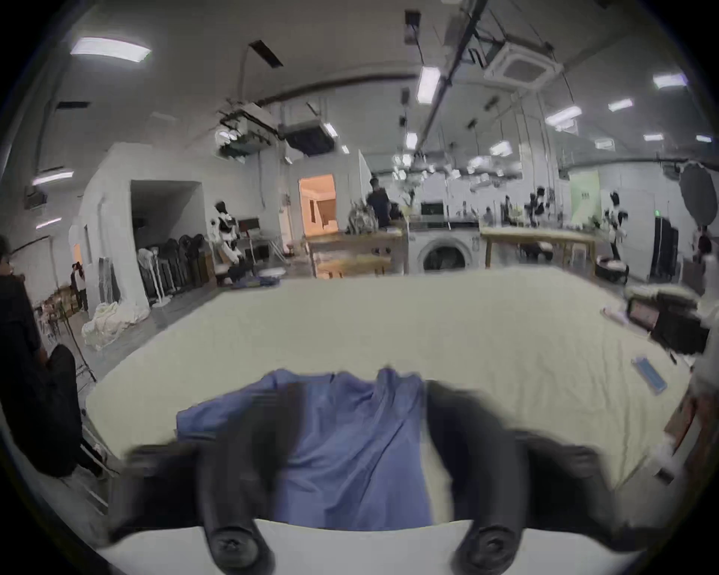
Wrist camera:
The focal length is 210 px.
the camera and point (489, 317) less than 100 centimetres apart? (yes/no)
yes

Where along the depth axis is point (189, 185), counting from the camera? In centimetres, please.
350.7 centimetres

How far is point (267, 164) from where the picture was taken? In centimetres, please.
529.4 centimetres

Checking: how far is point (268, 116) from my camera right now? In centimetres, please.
328.3 centimetres

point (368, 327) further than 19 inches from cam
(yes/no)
yes

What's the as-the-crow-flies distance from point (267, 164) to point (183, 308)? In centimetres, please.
479.2 centimetres

